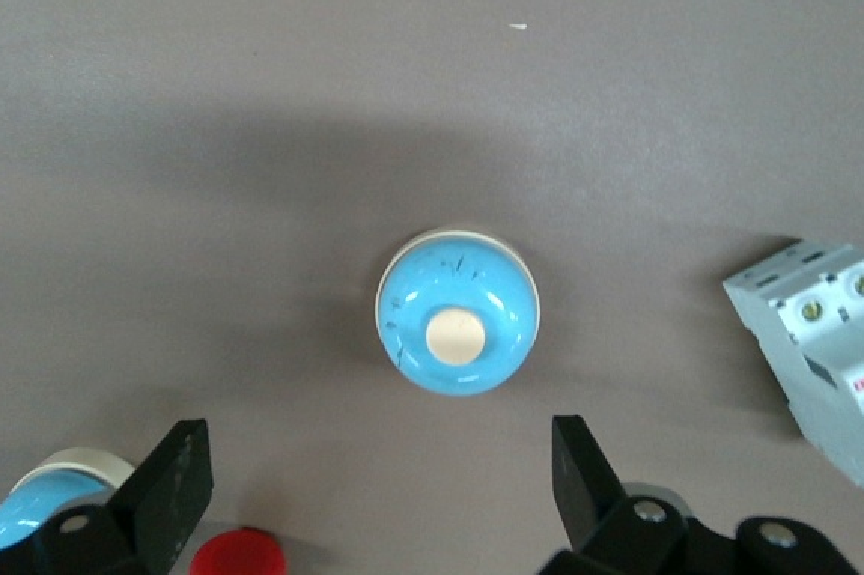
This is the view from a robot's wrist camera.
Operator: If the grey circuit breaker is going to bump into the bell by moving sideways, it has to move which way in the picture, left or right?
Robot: Left
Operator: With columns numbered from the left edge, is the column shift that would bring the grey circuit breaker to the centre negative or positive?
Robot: Negative
